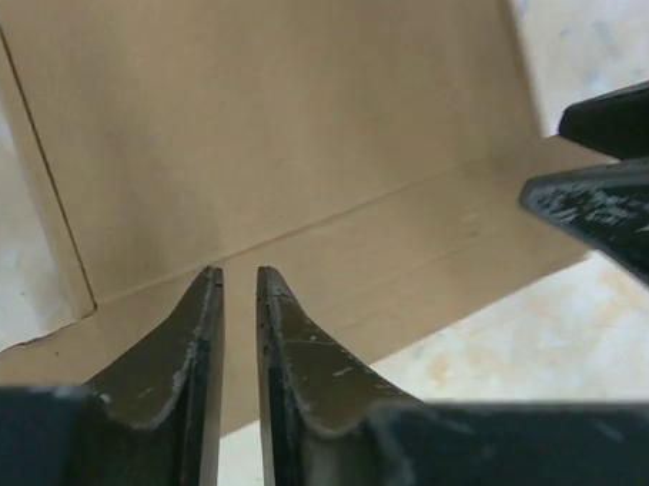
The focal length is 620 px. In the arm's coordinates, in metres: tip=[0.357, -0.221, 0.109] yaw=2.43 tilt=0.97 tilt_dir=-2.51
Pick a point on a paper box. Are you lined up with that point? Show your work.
Paper box: at (267, 119)
Going straight down, the gripper lands at: (165, 268)
Gap right in the image ≈ 0.020 m
Gap up in the image ≈ 0.047 m
Image right, in the arm's axes = (cos(yaw), sin(yaw)) = (cos(2.43), sin(2.43)) = (-0.757, 0.653)
Image up, in the arm's axes = (-sin(yaw), cos(yaw)) = (-0.653, -0.757)
Move = gap right × image right + gap up × image up = 0.020 × (-0.757, 0.653) + 0.047 × (-0.653, -0.757) = (-0.046, -0.023) m
Goal = tip + move = (0.357, -0.221) + (-0.046, -0.023) = (0.311, -0.244) m
Distance to move = √((-0.046)² + (-0.023)²) = 0.051 m
Lined up (within 0.02 m)? 0.051 ≥ 0.02, so no
